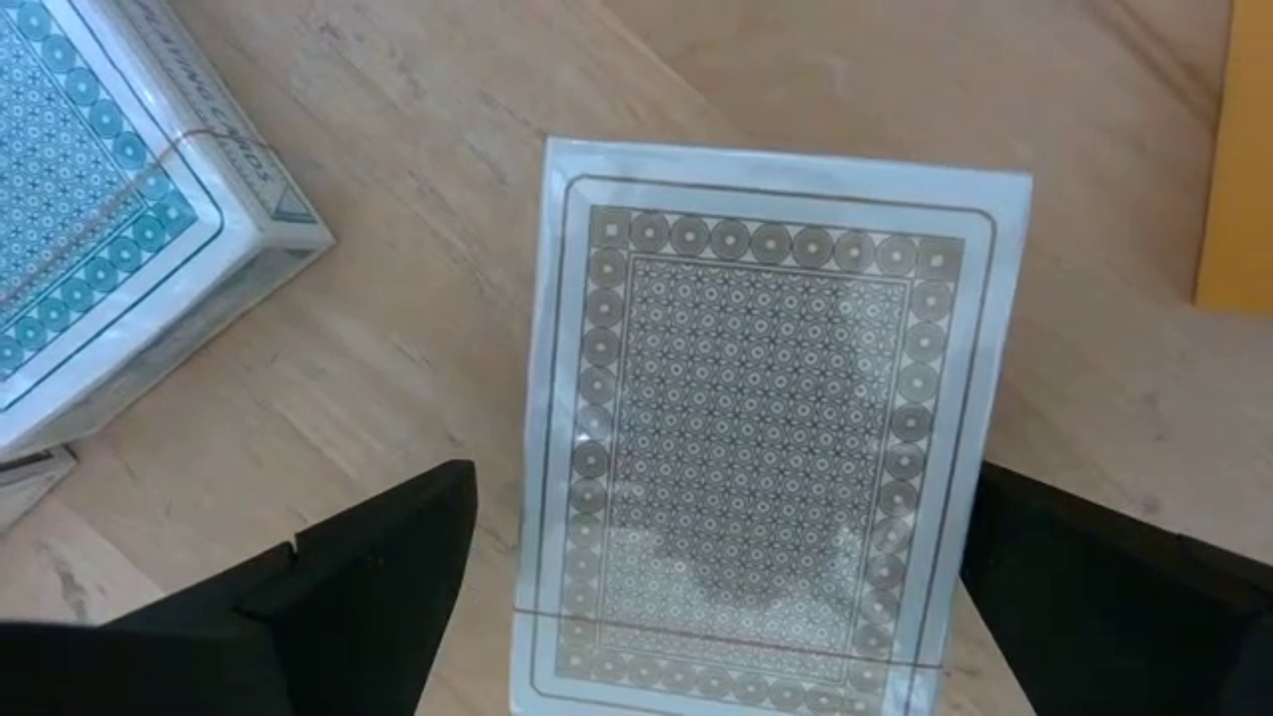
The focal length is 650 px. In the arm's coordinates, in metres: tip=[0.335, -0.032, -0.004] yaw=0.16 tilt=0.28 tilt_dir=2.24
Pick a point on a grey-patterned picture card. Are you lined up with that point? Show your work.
Grey-patterned picture card: pixel (756, 416)
Where the gripper would land: (701, 476)
Gap right in the picture ≈ 0.008 m
Gap up in the picture ≈ 0.014 m
Picture right, in the arm's axes = (cos(yaw), sin(yaw)) = (cos(0.16), sin(0.16)) = (0.987, 0.159)
Picture up, in the arm's axes = (-sin(yaw), cos(yaw)) = (-0.159, 0.987)
Move = gap right * picture right + gap up * picture up = 0.008 * (0.987, 0.159) + 0.014 * (-0.159, 0.987) = (0.006, 0.015) m
Target = tip + move = (0.335, -0.032) + (0.006, 0.015) = (0.341, -0.017) m
Distance to move = sqrt(0.006^2 + 0.015^2) = 0.016 m
Lined up (within 0.02 m)? 0.016 < 0.02, so yes
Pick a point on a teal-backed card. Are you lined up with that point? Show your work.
Teal-backed card: pixel (100, 219)
Where the gripper would land: (701, 476)
Gap right in the picture ≈ -0.091 m
Gap up in the picture ≈ 0.043 m
Picture right, in the arm's axes = (cos(yaw), sin(yaw)) = (cos(0.16), sin(0.16)) = (0.987, 0.159)
Picture up, in the arm's axes = (-sin(yaw), cos(yaw)) = (-0.159, 0.987)
Move = gap right * picture right + gap up * picture up = -0.091 * (0.987, 0.159) + 0.043 * (-0.159, 0.987) = (-0.097, 0.028) m
Target = tip + move = (0.335, -0.032) + (-0.097, 0.028) = (0.238, -0.004) m
Distance to move = sqrt((-0.097)^2 + 0.028^2) = 0.101 m
Lined up (within 0.02 m)? 0.101 >= 0.02, so no
